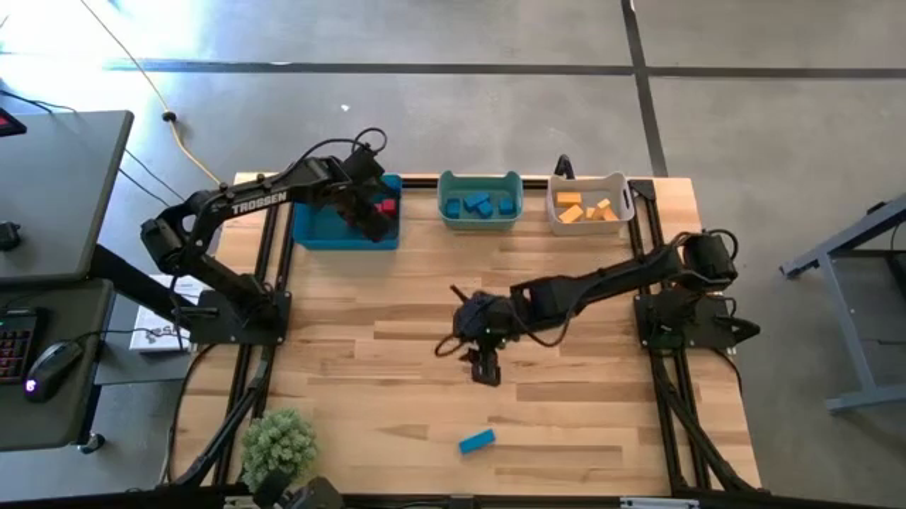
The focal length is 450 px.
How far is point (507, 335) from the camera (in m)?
0.79
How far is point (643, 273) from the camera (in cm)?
66.0
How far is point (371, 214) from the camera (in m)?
0.97
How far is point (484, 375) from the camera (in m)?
0.78
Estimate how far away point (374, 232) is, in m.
0.94
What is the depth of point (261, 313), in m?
0.93
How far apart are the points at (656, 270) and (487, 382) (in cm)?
33.7
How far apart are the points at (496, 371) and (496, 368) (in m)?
0.005
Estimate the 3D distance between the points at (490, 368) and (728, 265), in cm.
40.9
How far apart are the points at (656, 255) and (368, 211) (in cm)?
57.6
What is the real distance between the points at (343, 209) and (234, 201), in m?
0.23
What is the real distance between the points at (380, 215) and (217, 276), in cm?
32.8
